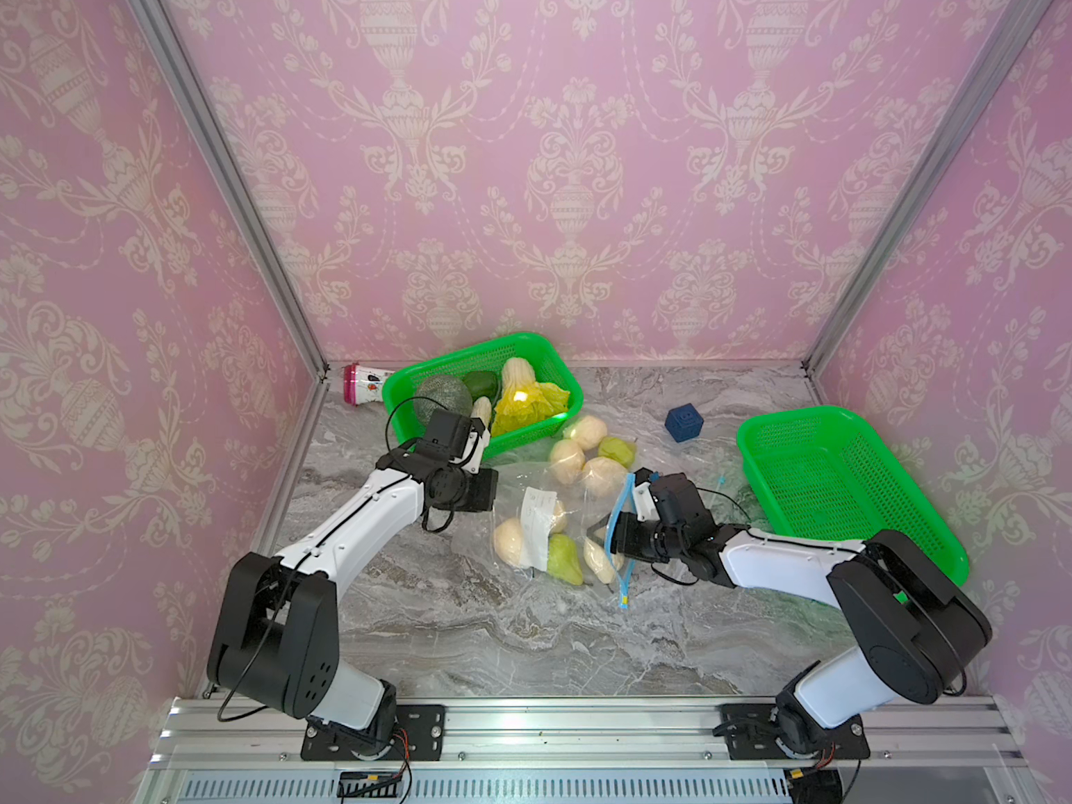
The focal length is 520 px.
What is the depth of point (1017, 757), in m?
0.740
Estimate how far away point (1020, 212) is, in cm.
73.7
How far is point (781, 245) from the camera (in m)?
1.014
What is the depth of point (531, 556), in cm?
85.9
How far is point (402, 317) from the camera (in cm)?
115.4
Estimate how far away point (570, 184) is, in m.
0.919
